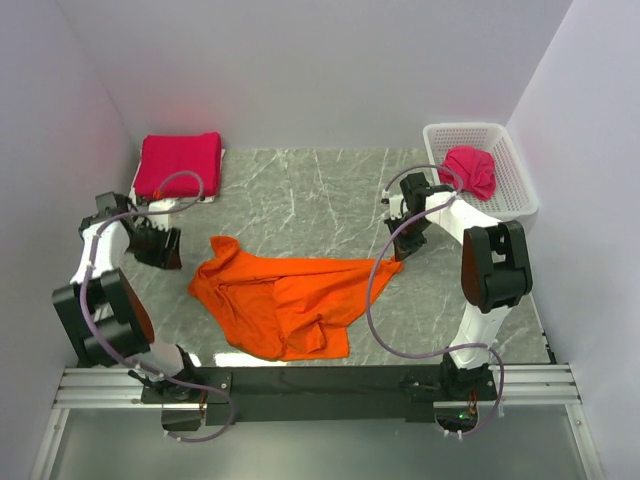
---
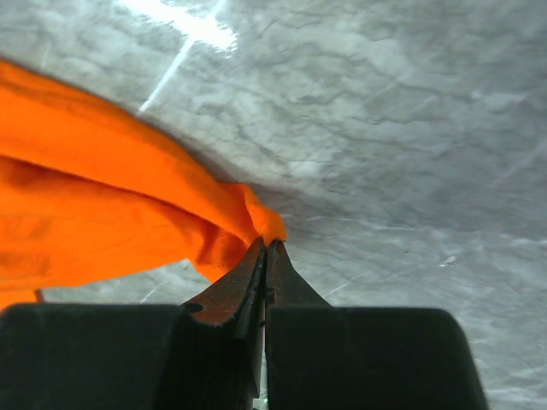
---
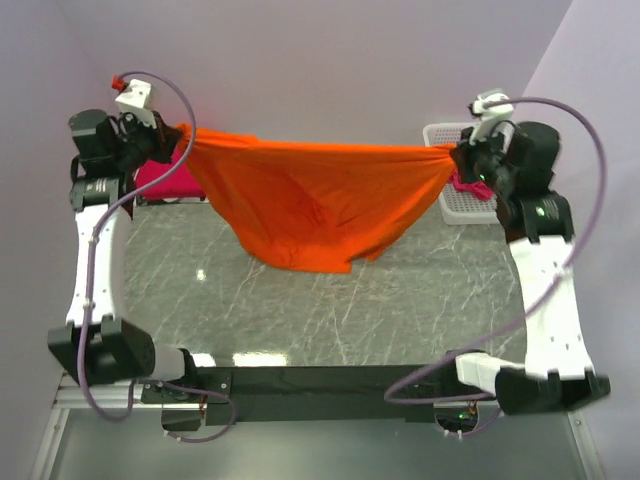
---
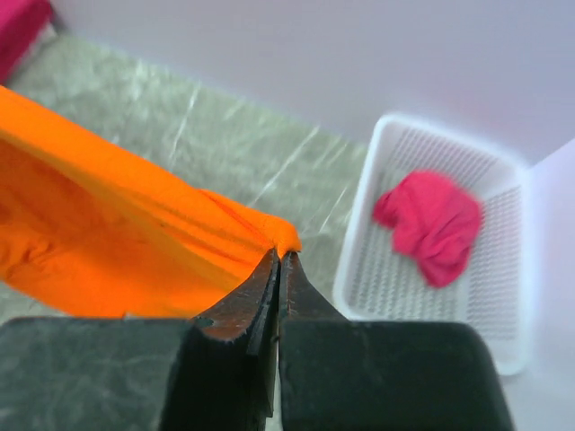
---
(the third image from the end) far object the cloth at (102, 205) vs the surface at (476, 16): the cloth at (102, 205)
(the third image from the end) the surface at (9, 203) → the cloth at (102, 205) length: 5.2 cm
